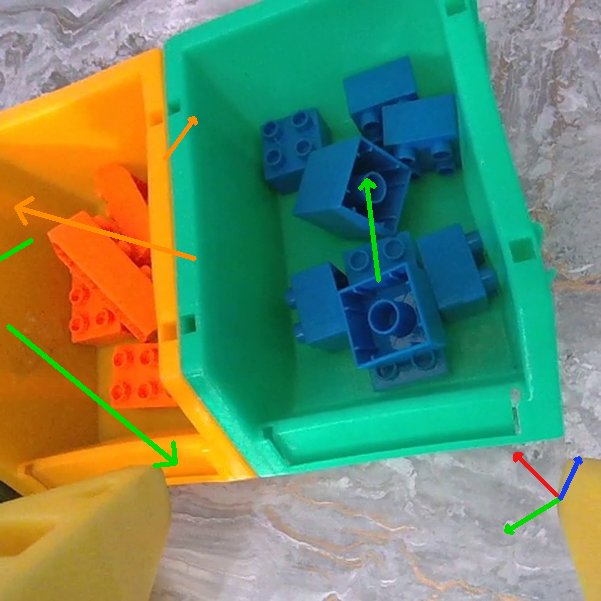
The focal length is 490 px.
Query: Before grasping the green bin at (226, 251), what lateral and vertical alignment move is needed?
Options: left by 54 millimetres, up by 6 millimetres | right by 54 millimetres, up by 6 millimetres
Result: left by 54 millimetres, up by 6 millimetres
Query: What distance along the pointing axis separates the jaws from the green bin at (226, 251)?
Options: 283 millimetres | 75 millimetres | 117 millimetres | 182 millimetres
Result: 117 millimetres
